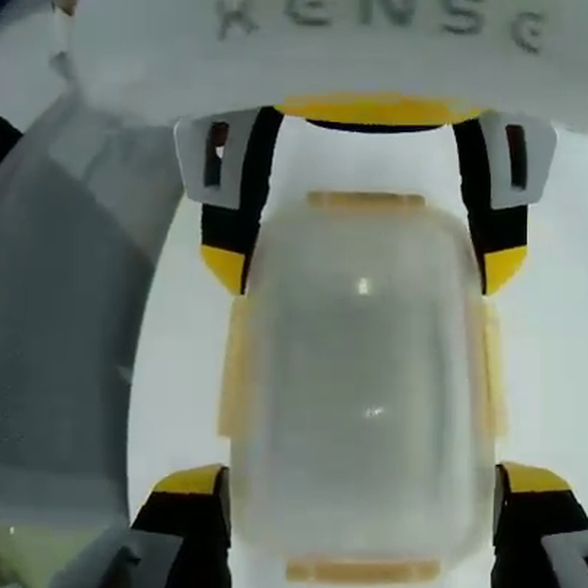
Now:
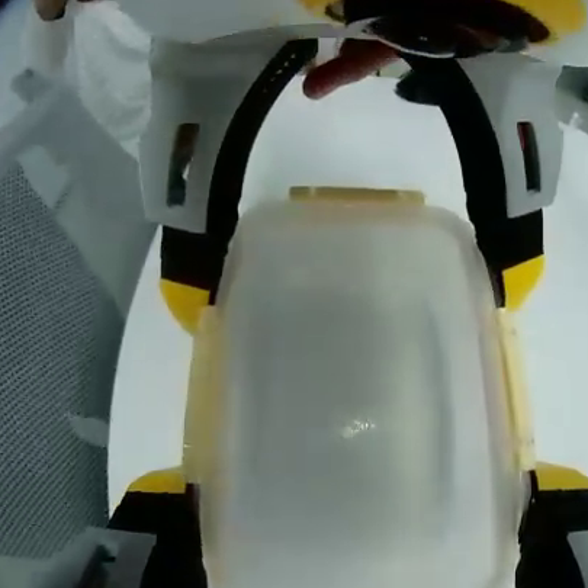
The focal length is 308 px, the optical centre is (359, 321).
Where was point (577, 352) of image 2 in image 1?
hidden
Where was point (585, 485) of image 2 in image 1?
on the gripper
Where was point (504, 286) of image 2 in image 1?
moved
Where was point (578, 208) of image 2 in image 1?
hidden
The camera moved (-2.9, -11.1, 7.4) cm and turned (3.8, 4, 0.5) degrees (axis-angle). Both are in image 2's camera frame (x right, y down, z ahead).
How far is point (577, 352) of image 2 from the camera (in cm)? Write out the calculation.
In image 1: hidden, so can't triangulate
Estimated depth: about 18.6 cm
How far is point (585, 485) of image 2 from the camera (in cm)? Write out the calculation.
In image 1: it moves with the camera, so can't triangulate
Estimated depth: about 8.5 cm
